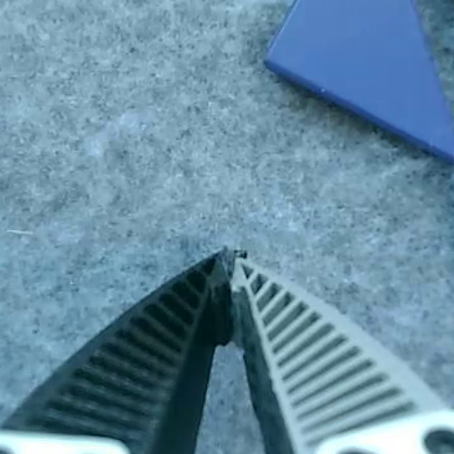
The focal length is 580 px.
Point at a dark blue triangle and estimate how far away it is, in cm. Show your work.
Location: (347, 43)
Edges: (267, 63), (416, 15)
Size in the image = sqrt((416 - 267)^2 + (63 - 15)^2) = 157 px
Actual size: about 3.2 cm
Depth = focal length * actual size / size in the image = 580 * 3.2 / 157 = 11.8 cm
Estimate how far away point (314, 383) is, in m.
0.086
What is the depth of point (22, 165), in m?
0.144
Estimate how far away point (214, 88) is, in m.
0.136
